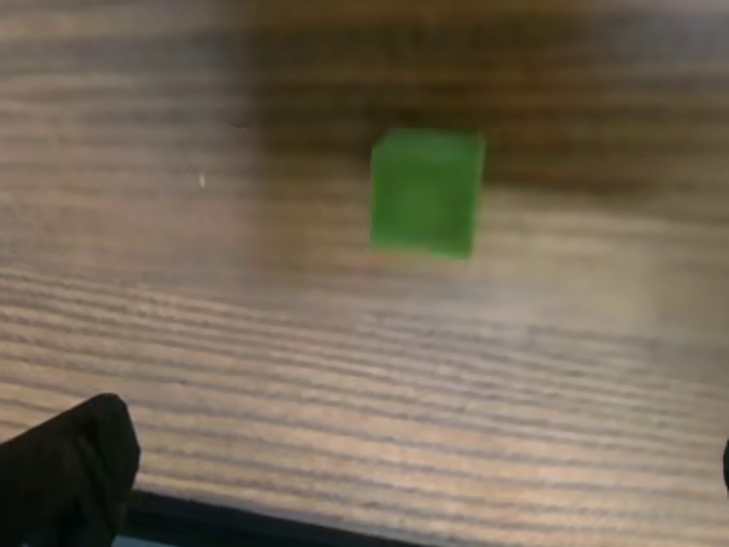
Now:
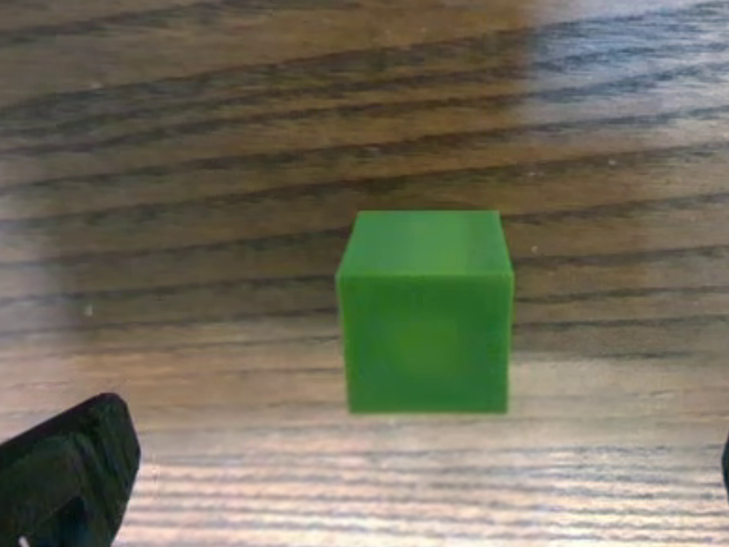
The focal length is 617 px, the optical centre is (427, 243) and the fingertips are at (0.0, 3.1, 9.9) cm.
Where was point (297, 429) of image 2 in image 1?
[332, 287]
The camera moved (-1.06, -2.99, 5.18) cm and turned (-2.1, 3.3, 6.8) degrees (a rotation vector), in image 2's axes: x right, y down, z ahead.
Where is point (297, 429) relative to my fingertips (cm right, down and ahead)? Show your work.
Same point in image 1: (332, 287)
Lens distortion: small
With the camera's turn undone = (332, 287) rotated by (2.1, -3.3, -6.8) degrees = (300, 278)
Disparity in y = 278 − 429 = -151 px
Pixels from centre = 278 − 243 = 35 px
Depth = (focal length × move down − pixels from centre × move ahead) ÷ disparity = (617 × (-2.99) − 35 × 5.18) ÷ (-151) = (-1844.83 − 181.3) ÷ (-151) = -2026.13 ÷ (-151) = 13.4 cm
Right of the camera = (x − centre x) × depth ÷ focal length = (297 − 427) × 13.4 ÷ 617 = -2.8 cm
Down from the camera = (y − centre y) × depth ÷ focal length = (429 − 243) × 13.4 ÷ 617 = 4.0 cm
Offset = (right, down, depth) − fingertips = (-2.8, 4.0, 13.4) − (0.0, 3.1, 9.9) = (-2.8, 0.9, 3.5) cm
Would closing now pinch that exact spot? no
